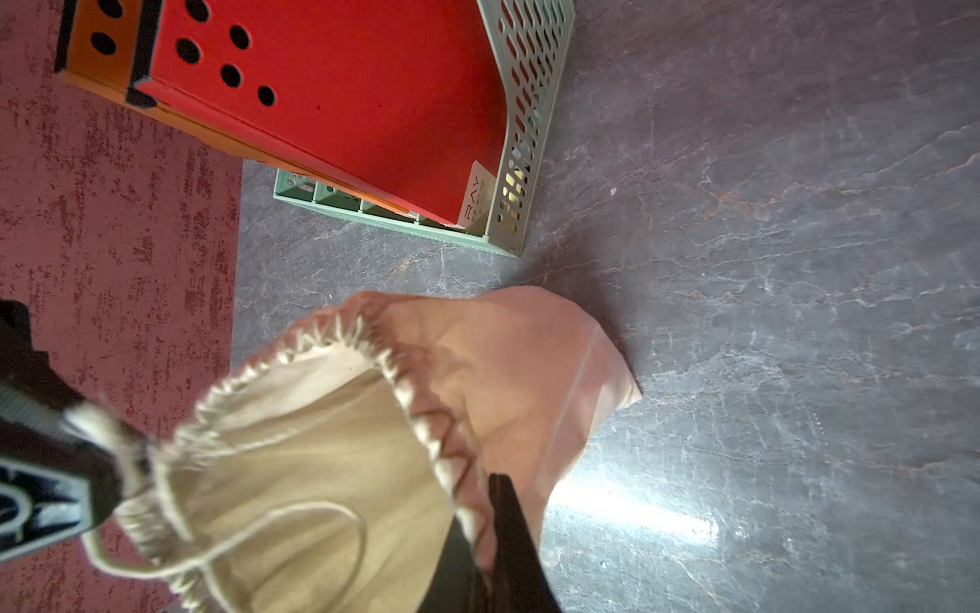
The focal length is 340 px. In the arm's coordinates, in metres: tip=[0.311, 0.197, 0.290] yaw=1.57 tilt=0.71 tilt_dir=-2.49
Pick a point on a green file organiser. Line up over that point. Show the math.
Green file organiser: pixel (524, 134)
Where the gripper would land: (615, 376)
Gap right in the image ≈ -0.071 m
Gap up in the image ≈ 0.219 m
Image right, in the arm's axes = (cos(yaw), sin(yaw)) = (cos(1.57), sin(1.57)) = (0.001, 1.000)
Image up, in the arm's axes = (-sin(yaw), cos(yaw)) = (-1.000, 0.001)
Move = gap right × image right + gap up × image up = -0.071 × (0.001, 1.000) + 0.219 × (-1.000, 0.001) = (-0.219, -0.071) m
Goal = tip + move = (0.311, 0.197) + (-0.219, -0.071) = (0.092, 0.126) m
Length of the move = √((-0.219)² + (-0.071)²) = 0.230 m
Lined up to begin with (within 0.02 m)? 0.230 ≥ 0.02, so no
